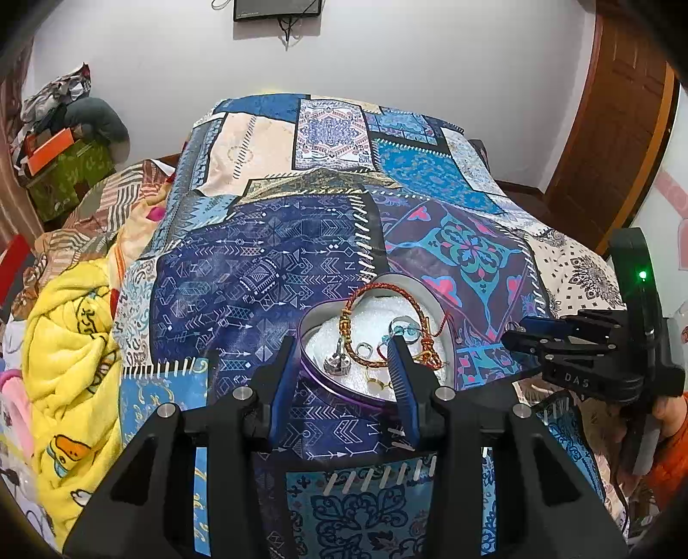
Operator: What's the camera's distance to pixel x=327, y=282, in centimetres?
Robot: Pixel x=327, y=282 sits about 21.4 cm away.
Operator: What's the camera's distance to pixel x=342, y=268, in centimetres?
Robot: Pixel x=342, y=268 sits about 22.5 cm away.
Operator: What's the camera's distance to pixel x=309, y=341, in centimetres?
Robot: Pixel x=309, y=341 sits about 15.5 cm away.
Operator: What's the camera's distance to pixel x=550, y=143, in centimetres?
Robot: Pixel x=550, y=143 sits about 139.9 cm away.
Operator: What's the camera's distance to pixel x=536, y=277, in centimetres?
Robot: Pixel x=536, y=277 sits about 25.2 cm away.
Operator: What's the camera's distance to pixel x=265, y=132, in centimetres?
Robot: Pixel x=265, y=132 sits about 49.5 cm away.
